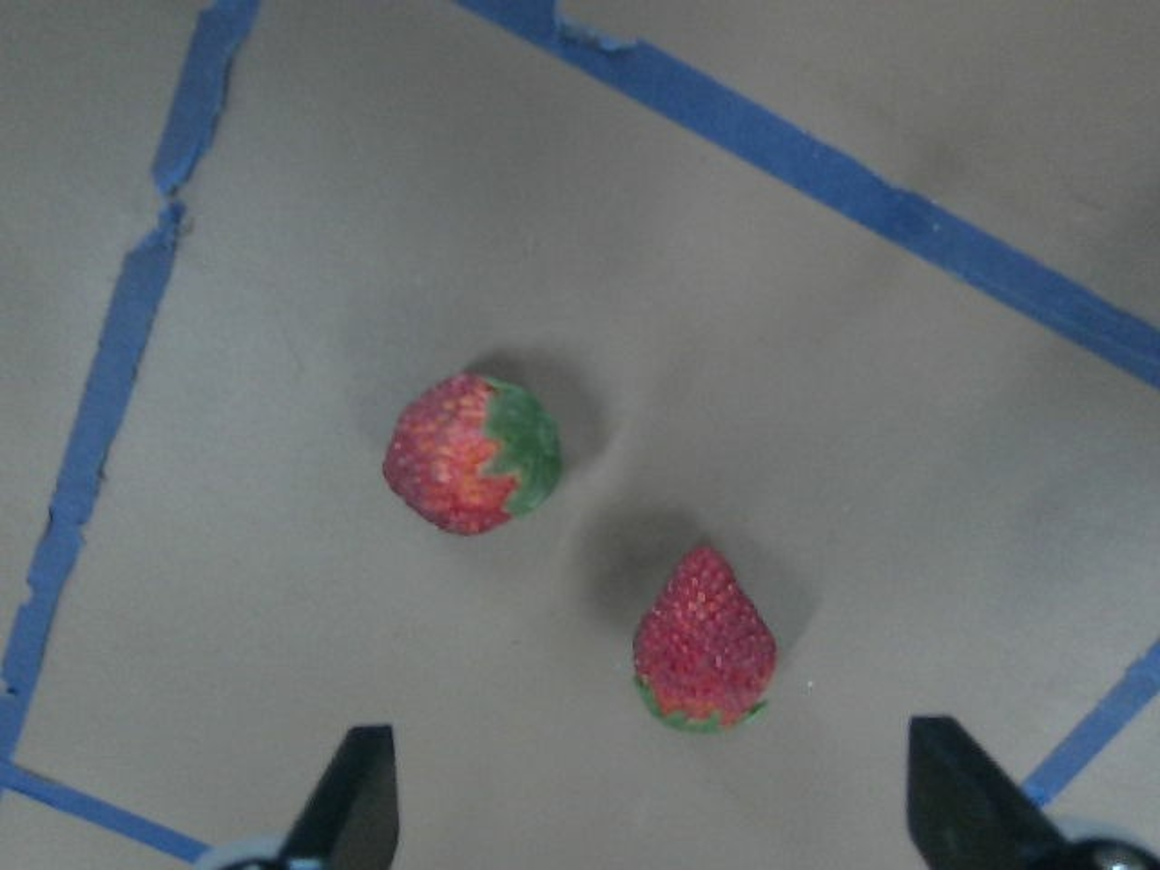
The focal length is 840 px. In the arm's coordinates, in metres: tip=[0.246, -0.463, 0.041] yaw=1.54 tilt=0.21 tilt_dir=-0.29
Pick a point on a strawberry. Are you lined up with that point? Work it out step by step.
Strawberry: pixel (707, 651)
Going straight down, the gripper lands at: (645, 685)
Offset right in the picture ≈ 0.013 m
Offset up in the picture ≈ 0.008 m
Picture right, in the arm's axes = (cos(yaw), sin(yaw)) = (cos(1.54), sin(1.54)) = (0.031, 1.000)
Picture up, in the arm's axes = (-sin(yaw), cos(yaw)) = (-1.000, 0.031)
Move = offset right × picture right + offset up × picture up = 0.013 × (0.031, 1.000) + 0.008 × (-1.000, 0.031) = (-0.008, 0.013) m
Target = tip + move = (0.246, -0.463) + (-0.008, 0.013) = (0.238, -0.450) m
Length of the move = √((-0.008)² + 0.013²) = 0.015 m
Lined up (within 0.02 m)? 0.015 < 0.02, so yes
